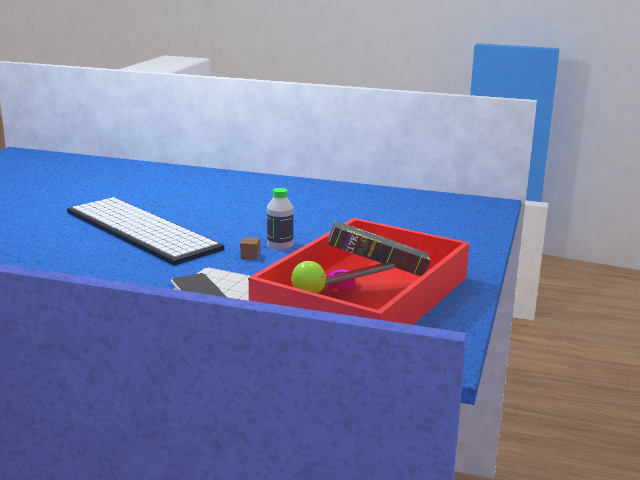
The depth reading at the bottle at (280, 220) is 1.76 m.
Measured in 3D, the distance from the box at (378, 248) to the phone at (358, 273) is 0.08 m.
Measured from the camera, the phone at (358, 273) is 1.51 m away.
